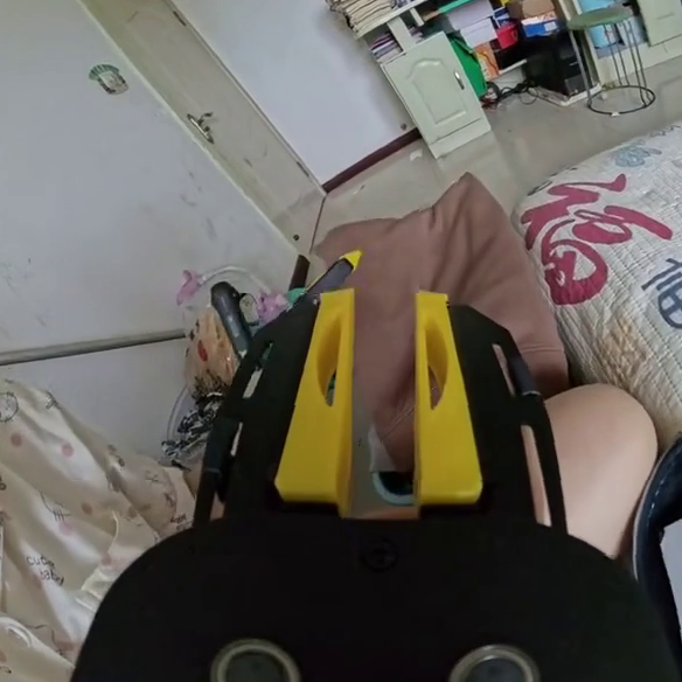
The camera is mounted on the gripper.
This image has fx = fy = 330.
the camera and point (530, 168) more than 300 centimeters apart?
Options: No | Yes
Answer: No
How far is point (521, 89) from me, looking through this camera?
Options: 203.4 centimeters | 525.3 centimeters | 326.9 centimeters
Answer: 203.4 centimeters
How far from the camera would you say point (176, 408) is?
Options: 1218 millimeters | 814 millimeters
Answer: 1218 millimeters
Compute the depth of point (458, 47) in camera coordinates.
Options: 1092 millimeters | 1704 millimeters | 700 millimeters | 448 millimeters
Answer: 1704 millimeters
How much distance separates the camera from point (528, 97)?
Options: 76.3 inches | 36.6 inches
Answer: 76.3 inches
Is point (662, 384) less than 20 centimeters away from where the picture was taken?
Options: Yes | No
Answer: No
